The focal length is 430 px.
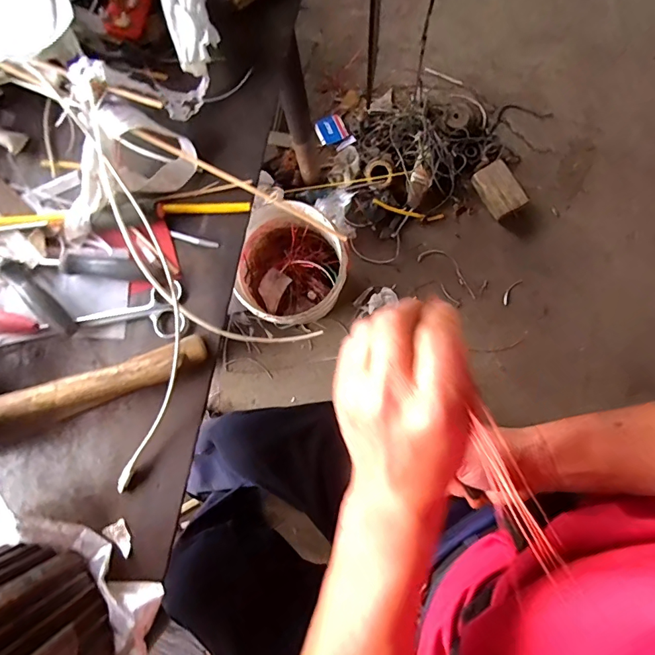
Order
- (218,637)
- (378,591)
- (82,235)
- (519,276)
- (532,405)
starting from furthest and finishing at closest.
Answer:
1. (519,276)
2. (532,405)
3. (218,637)
4. (82,235)
5. (378,591)

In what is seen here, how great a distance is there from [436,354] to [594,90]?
125.4cm

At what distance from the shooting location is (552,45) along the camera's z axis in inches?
43.08

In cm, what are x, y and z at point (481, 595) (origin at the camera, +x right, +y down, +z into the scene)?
(12.1, 21.0, 33.9)

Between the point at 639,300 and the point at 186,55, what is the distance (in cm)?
105.1

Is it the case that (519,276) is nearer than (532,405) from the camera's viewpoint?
No

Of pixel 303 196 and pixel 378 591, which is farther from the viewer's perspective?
pixel 303 196

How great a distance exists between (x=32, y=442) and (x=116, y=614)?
0.183 meters

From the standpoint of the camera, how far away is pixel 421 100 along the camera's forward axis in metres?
1.081

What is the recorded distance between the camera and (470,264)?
105.4 cm

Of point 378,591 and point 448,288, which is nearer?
point 378,591

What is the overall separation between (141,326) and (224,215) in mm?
141

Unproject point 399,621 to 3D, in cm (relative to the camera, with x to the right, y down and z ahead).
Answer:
(4.1, 16.6, 24.4)

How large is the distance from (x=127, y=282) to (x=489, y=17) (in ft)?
3.862

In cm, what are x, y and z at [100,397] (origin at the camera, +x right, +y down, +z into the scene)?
(-21.2, 6.6, 40.2)

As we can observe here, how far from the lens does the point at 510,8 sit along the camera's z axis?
1083 millimetres

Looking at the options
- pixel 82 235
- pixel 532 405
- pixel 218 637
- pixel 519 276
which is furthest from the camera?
pixel 519 276

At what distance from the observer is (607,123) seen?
110.1 centimetres

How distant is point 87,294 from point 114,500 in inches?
8.15

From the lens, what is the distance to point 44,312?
419mm

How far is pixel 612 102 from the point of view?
1102 mm

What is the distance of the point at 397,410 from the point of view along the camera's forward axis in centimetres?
23.0

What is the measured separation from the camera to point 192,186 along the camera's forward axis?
0.446 metres
